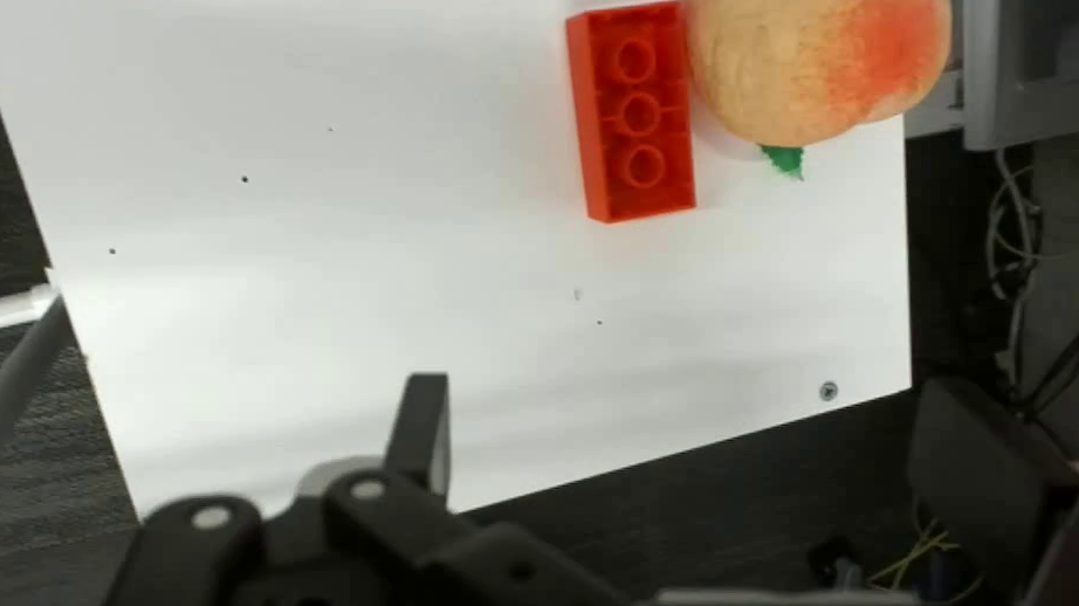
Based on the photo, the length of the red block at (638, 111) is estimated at 7cm.
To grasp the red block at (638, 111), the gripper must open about 4cm.
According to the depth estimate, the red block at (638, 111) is 28cm from the camera.
